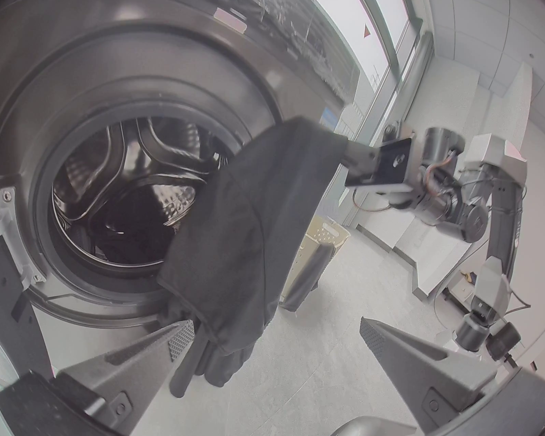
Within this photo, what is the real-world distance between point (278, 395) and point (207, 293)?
0.517 m

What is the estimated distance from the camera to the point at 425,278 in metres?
1.323

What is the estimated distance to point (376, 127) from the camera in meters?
1.674

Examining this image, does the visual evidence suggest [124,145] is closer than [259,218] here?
No

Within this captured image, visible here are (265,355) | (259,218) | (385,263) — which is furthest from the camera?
(385,263)

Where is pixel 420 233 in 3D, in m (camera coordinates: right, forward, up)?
(2.021, 1.977, -0.173)

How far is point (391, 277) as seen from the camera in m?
1.493

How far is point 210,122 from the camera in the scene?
186 mm

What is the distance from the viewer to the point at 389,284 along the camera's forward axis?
1.352 m

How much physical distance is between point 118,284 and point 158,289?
0.073 meters

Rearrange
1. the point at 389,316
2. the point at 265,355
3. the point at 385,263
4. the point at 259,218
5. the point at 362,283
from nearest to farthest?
the point at 259,218
the point at 265,355
the point at 389,316
the point at 362,283
the point at 385,263

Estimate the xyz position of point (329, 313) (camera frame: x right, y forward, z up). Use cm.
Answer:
(29.6, 80.9, -49.1)

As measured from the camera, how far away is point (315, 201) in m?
0.169

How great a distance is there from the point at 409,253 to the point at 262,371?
2.572m

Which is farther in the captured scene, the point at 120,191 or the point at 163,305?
the point at 120,191

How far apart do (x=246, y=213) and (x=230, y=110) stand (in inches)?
5.27

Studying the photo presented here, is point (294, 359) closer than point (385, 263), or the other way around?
point (294, 359)

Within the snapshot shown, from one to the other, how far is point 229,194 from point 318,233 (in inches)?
36.20

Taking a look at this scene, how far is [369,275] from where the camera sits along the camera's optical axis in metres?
1.352

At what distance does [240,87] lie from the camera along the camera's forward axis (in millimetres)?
184

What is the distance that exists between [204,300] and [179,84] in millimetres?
248

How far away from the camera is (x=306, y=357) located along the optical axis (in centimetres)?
55.6

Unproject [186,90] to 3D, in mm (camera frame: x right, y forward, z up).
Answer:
(-89, 153, 135)
